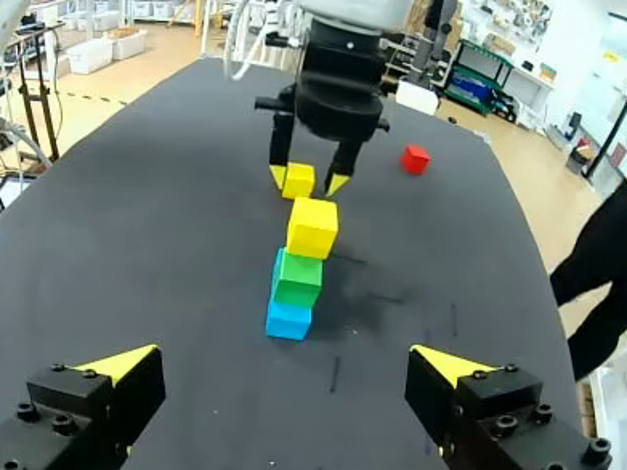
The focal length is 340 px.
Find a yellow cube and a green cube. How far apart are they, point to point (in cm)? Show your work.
Yellow cube: pixel (313, 218), depth: about 23.1 cm
Green cube: pixel (295, 275), depth: about 23.3 cm
Offset in the image plane: about 4.0 cm
Depth offset = 23.3 - 23.1 = 0.2 cm
Straight-line distance = sqrt(offset in the image plane^2 + depth offset^2) = sqrt(4.0^2 + 0.2^2) = 4.0 cm
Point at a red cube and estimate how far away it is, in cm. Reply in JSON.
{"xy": [412, 159], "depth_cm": 46.7}
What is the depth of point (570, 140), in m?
2.96
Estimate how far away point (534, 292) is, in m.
0.35
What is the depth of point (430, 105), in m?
2.30
